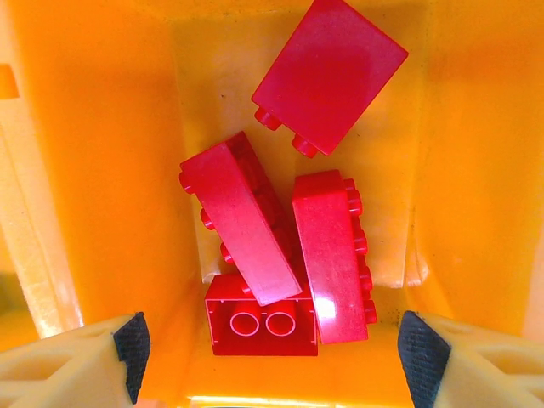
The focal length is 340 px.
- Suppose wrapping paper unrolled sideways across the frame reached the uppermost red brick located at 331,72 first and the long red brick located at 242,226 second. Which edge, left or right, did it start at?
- right
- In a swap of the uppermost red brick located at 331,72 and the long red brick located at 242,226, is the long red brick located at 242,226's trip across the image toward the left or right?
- right
